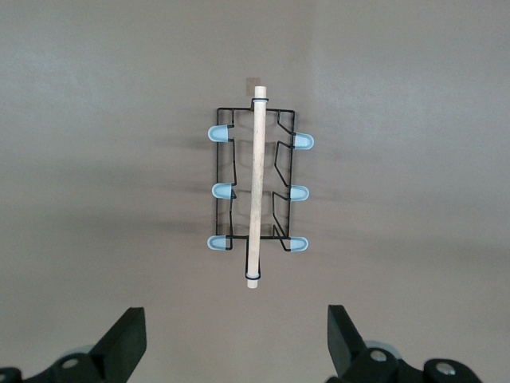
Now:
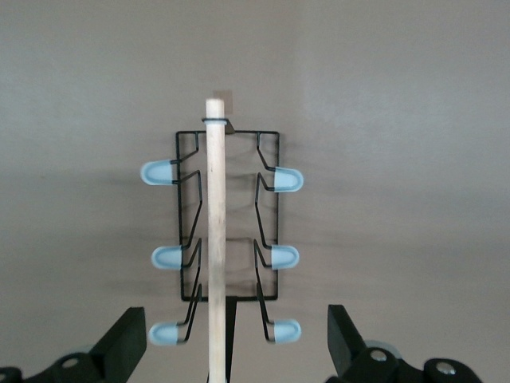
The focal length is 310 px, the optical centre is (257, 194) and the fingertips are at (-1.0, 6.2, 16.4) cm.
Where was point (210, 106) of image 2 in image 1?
[258, 89]
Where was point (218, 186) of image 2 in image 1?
[261, 150]
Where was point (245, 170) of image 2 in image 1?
[268, 139]
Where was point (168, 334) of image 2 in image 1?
[220, 243]
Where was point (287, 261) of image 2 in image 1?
[301, 196]
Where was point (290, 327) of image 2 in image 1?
[301, 241]
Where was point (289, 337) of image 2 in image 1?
[300, 248]
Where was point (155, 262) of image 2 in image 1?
[214, 193]
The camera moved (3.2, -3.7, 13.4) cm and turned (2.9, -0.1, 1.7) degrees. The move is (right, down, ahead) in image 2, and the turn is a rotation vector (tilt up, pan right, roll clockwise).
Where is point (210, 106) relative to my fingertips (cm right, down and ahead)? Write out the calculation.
Match in image 1: (258, 89)
Lens distortion: small
Corrected for the turn = (258, 89) rotated by (-2.9, 0.1, -1.7) degrees = (256, 106)
Shift in x = 256 − 210 = 46 px
Pixels from centre = 256 − 257 = -1 px
Depth = (focal length × move right − pixels from centre × move ahead) ÷ shift = (310 × 3.2 − (-1) × 13.4) ÷ 46 = (992 − (-13.4)) ÷ 46 = 1005.4 ÷ 46 = 21.9 cm
Right of the camera = (x − centre x) × depth ÷ focal length = (210 − 257) × 21.9 ÷ 310 = -3.3 cm
Down from the camera = (y − centre y) × depth ÷ focal length = (106 − 194) × 21.9 ÷ 310 = -6.2 cm
From the fingertips = (right, down, depth) − fingertips = (-3.3, -6.2, 21.9) − (-1.0, 6.2, 16.4) = (-2.3, -12.4, 5.5) cm
Between the fingers? no
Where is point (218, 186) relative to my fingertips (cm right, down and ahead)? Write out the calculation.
Match in image 1: (261, 150)
Lens distortion: small
Corrected for the turn = (261, 150) rotated by (-2.9, 0.1, -1.7) degrees = (260, 166)
Shift in x = 260 − 218 = 42 px
Pixels from centre = 260 − 257 = 3 px
Depth = (focal length × move right − pixels from centre × move ahead) ÷ shift = (310 × 3.2 − 3 × 13.4) ÷ 42 = (992 − 40.2) ÷ 42 = 951.8 ÷ 42 = 22.7 cm
Right of the camera = (x − centre x) × depth ÷ focal length = (218 − 257) × 22.7 ÷ 310 = -2.9 cm
Down from the camera = (y − centre y) × depth ÷ focal length = (186 − 194) × 22.7 ÷ 310 = -0.6 cm
From the fingertips = (right, down, depth) − fingertips = (-2.9, -0.6, 22.7) − (-1.0, 6.2, 16.4) = (-1.9, -6.8, 6.3) cm
Between the fingers? no
